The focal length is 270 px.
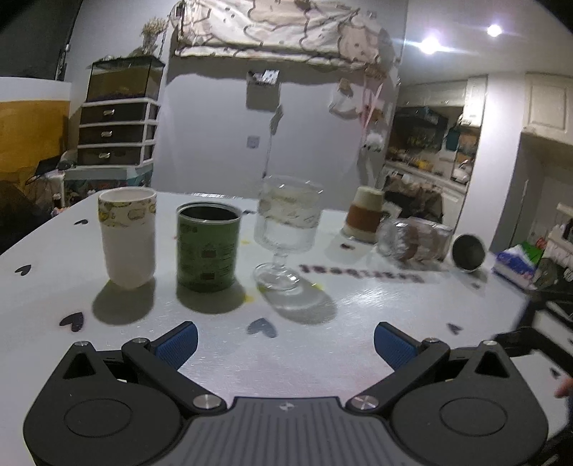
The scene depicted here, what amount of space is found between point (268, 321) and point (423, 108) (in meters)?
3.148

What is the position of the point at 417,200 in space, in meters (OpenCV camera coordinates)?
(0.720, -0.336, 1.317)

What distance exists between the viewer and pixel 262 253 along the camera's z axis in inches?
15.74

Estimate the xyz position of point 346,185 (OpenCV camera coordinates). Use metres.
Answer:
(0.304, -0.380, 1.273)

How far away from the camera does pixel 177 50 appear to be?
831 mm

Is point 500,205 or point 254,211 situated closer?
point 254,211

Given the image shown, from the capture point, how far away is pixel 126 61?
709 millimetres

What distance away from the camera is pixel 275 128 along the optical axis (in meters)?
1.114

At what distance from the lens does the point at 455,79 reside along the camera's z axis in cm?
171.2

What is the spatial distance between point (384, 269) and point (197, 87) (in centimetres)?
111.3

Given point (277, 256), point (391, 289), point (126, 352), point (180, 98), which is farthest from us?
point (180, 98)

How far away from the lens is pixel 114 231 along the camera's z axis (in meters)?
0.218

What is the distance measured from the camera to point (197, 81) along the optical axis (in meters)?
0.952

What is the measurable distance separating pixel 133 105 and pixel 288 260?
93.4 cm

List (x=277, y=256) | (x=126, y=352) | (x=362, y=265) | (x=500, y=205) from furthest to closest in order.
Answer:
(x=500, y=205) > (x=362, y=265) > (x=277, y=256) > (x=126, y=352)

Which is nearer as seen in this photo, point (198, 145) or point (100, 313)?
point (100, 313)

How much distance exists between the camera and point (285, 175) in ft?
4.005

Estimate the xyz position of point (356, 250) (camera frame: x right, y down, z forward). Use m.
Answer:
(0.130, -0.021, 0.479)

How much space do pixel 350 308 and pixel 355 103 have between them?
1.153 m

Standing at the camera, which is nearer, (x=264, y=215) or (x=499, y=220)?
(x=264, y=215)

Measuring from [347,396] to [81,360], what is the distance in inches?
7.31

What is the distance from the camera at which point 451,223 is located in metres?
1.959

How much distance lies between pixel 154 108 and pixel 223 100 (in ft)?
1.029
